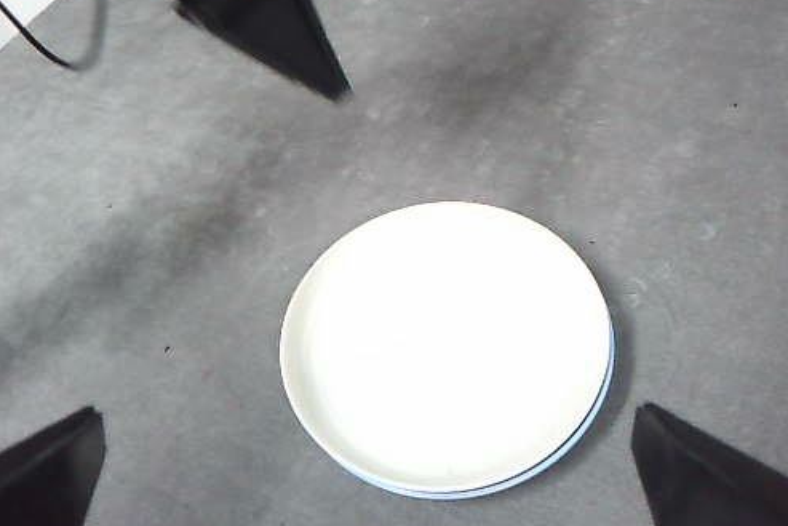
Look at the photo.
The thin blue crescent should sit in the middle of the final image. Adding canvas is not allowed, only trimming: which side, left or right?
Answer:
Left
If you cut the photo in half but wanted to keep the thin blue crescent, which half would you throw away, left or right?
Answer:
Left
